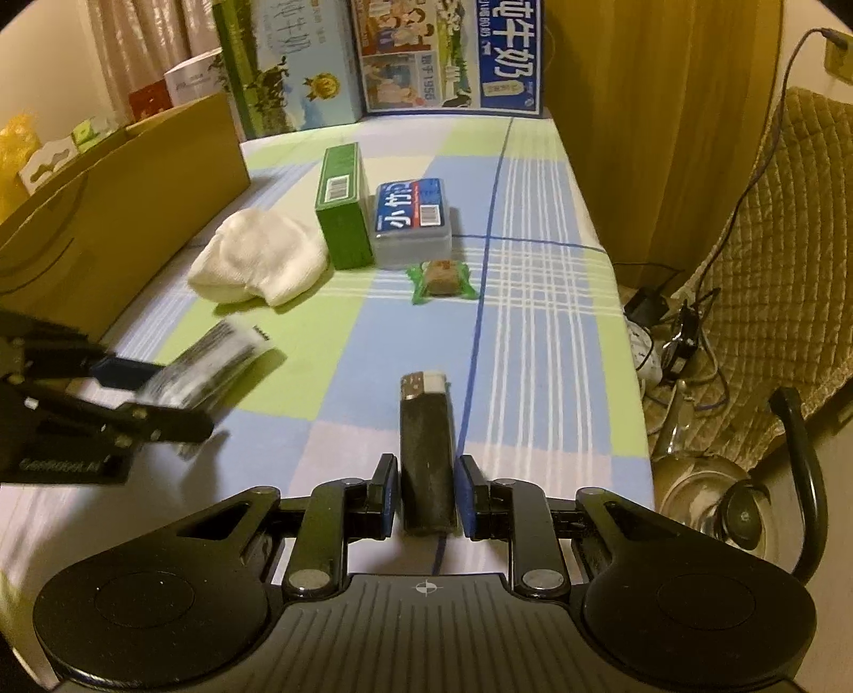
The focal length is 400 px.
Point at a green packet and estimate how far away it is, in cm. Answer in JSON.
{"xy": [436, 277], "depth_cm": 24.7}
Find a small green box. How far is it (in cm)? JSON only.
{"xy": [341, 205], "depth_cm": 24.2}
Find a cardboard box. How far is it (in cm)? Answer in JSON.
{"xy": [111, 217], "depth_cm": 24.4}
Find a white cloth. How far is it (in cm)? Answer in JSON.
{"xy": [262, 254], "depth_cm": 25.1}
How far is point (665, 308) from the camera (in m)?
0.583
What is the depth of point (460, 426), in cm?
19.1
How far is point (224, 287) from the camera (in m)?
0.250
